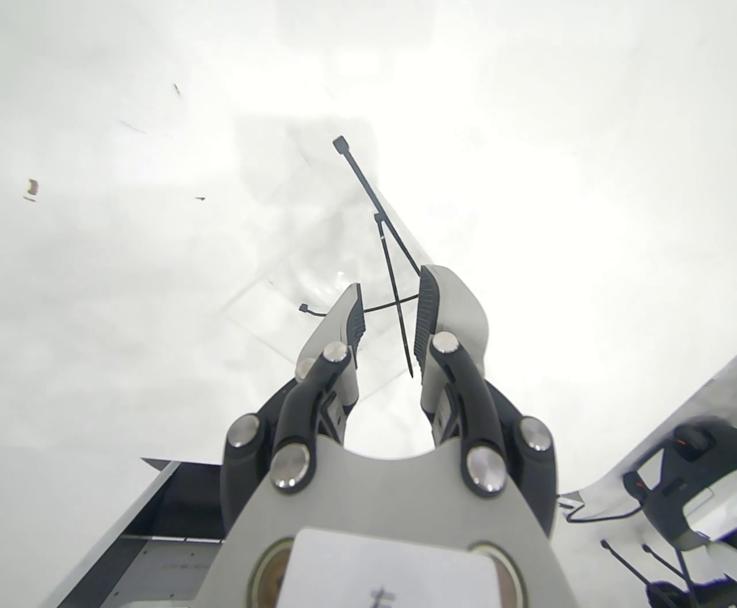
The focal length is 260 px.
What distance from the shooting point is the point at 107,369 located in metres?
0.177

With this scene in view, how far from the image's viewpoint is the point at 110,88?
11.4 centimetres

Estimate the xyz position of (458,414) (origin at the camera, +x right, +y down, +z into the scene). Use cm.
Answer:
(1.7, 3.3, 6.6)

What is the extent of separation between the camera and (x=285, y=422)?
6.5 cm

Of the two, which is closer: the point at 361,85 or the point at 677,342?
the point at 361,85

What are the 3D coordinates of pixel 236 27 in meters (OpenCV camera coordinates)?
(-0.066, -0.110, 0.110)

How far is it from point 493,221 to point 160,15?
7.24 inches

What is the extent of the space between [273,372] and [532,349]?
0.682 ft

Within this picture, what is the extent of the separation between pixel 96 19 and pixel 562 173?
232 millimetres

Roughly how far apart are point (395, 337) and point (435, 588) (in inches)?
5.85

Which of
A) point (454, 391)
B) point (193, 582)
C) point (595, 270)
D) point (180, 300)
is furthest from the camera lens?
point (193, 582)

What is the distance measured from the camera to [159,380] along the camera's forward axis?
18.6cm

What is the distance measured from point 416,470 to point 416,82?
0.512ft

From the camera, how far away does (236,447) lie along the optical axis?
64mm

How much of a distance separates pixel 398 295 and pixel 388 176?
7.2 cm

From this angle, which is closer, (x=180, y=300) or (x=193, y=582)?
(x=180, y=300)

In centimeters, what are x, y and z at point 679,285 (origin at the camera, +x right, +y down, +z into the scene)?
(21.9, 0.0, 19.5)

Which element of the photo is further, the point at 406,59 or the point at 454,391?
the point at 406,59

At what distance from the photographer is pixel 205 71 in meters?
0.115

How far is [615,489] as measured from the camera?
1760 millimetres

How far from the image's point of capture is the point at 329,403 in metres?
0.074

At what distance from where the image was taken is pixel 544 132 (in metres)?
0.140

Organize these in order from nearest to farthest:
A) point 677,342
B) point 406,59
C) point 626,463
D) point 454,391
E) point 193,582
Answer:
point 454,391 < point 406,59 < point 677,342 < point 193,582 < point 626,463
